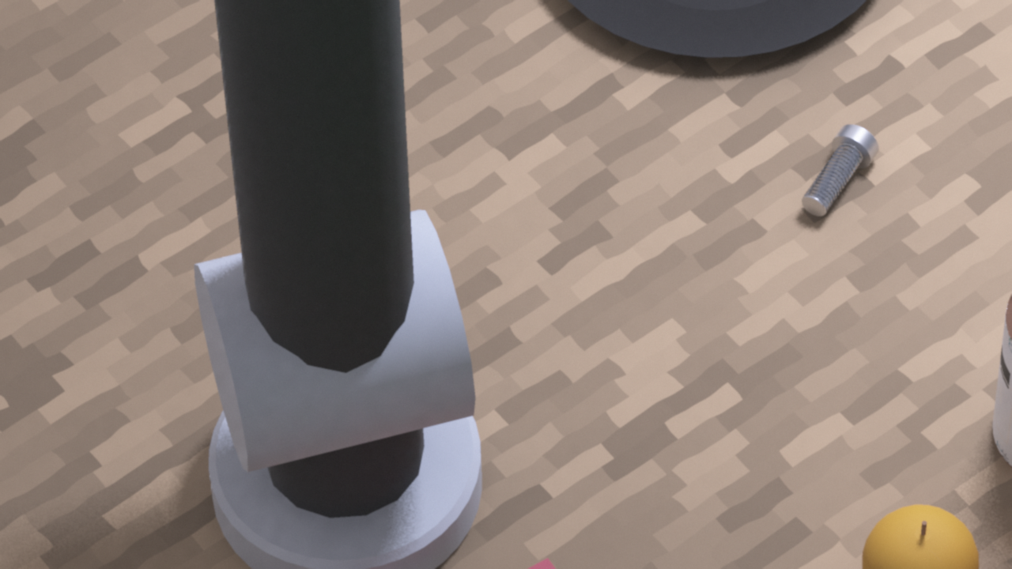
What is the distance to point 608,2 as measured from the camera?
2.526 meters

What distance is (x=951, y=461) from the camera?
2351 millimetres

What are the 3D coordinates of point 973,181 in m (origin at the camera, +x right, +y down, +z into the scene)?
(0.261, -0.058, 2.461)

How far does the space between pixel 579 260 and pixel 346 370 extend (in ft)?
0.924

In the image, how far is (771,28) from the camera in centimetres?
251.3

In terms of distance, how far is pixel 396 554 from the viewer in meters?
2.284

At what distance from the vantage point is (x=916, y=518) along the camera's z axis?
2265 mm

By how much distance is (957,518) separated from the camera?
228.2cm

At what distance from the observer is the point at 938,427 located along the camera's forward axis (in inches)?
93.07

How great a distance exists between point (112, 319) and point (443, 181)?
0.667 feet

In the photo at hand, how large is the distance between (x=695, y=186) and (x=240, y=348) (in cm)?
38.1

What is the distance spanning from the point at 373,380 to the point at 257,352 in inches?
2.37

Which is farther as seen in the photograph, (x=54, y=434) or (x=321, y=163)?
(x=54, y=434)

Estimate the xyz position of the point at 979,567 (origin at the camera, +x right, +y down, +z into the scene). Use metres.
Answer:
(0.248, 0.149, 2.311)

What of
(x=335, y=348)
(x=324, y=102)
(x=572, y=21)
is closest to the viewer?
(x=324, y=102)

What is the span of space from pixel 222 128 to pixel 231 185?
41mm

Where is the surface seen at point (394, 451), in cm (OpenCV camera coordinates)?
(-5.8, 8.6, 226.6)

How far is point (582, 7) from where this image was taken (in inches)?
99.17

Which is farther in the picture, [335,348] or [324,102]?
[335,348]

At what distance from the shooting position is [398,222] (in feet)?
6.946

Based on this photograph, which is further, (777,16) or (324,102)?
(777,16)

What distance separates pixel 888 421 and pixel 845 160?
0.165m

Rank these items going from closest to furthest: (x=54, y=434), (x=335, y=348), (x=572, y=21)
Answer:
(x=335, y=348), (x=54, y=434), (x=572, y=21)
